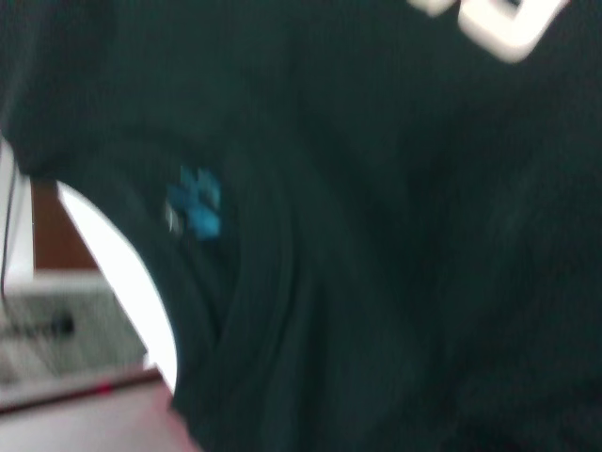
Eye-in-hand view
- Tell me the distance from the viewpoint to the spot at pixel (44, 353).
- Looks like 1.071 metres.
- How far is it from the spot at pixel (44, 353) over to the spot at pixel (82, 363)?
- Approximately 0.114 metres.
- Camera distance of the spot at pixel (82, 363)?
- 1.007 metres, roughly.
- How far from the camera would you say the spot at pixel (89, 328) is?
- I'd say 1.032 metres.
